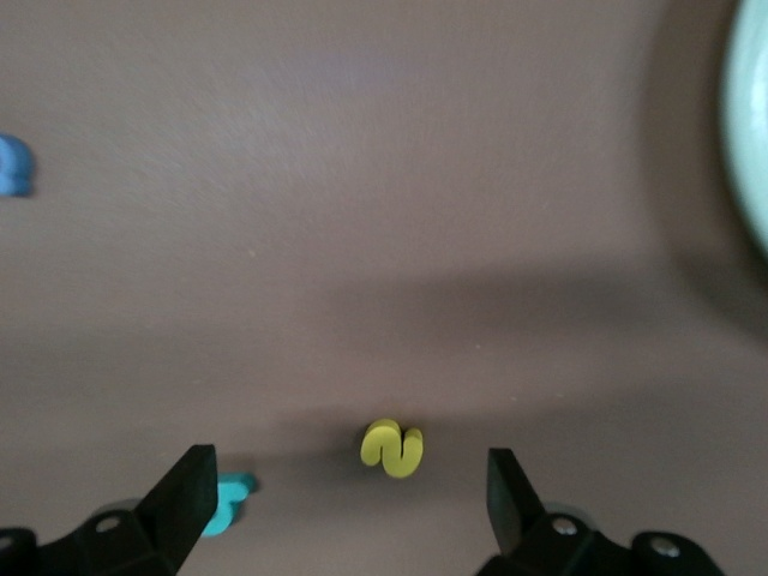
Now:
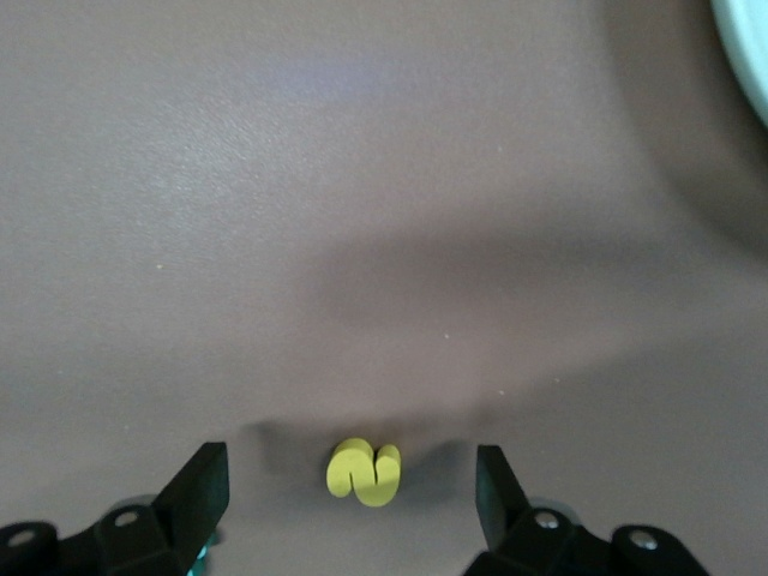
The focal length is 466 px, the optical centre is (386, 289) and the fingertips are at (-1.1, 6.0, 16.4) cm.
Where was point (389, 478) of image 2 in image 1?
[413, 455]
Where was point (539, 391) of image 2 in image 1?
[545, 402]
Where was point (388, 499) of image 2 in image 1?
[409, 473]
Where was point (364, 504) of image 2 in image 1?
[388, 474]
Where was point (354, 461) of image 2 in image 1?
[386, 436]
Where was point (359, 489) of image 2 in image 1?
[386, 460]
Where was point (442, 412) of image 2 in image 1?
[462, 406]
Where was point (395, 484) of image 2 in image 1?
[417, 460]
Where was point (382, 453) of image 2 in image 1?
[409, 433]
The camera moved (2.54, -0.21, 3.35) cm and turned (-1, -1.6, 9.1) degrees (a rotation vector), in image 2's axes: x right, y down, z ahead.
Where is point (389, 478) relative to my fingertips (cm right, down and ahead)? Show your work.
Same point in image 1: (413, 455)
Lens distortion: small
Without the rotation = (413, 455) rotated by (1, 1.6, -9.1) degrees = (451, 439)
Shift in x = 451 − 389 = 62 px
Pixels from centre = 451 − 386 = 65 px
Depth = (focal length × move right − pixels from centre × move ahead) / shift = (466 × 2.54 − 65 × 3.35) / 62 = (1183.64 − 217.75) / 62 = 965.89 / 62 = 15.6 cm
Right of the camera = (x − centre x) × depth / focal length = (389 − 386) × 15.6 / 466 = 0.1 cm
Down from the camera = (y − centre y) × depth / focal length = (478 − 289) × 15.6 / 466 = 6.3 cm
From the fingertips = (right, down, depth) − fingertips = (0.1, 6.3, 15.6) − (-1.1, 6.0, 16.4) = (1.2, 0.3, -0.8) cm
Between the fingers? yes
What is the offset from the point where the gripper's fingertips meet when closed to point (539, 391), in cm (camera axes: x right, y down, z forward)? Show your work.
Same point in image 1: (545, 402)
Lens distortion: small
Without the rotation = (545, 402) rotated by (1, 1.6, -9.1) degrees = (574, 367)
Shift in x = 574 − 539 = 35 px
Pixels from centre = 574 − 386 = 188 px
Depth = (focal length × move right − pixels from centre × move ahead) / shift = (466 × 2.54 − 188 × 3.35) / 35 = (1183.64 − 629.8) / 35 = 553.84 / 35 = 15.8 cm
Right of the camera = (x − centre x) × depth / focal length = (539 − 386) × 15.8 / 466 = 5.2 cm
Down from the camera = (y − centre y) × depth / focal length = (391 − 289) × 15.8 / 466 = 3.5 cm
From the fingertips = (right, down, depth) − fingertips = (5.2, 3.5, 15.8) − (-1.1, 6.0, 16.4) = (6.3, -2.5, -0.6) cm
Between the fingers? no
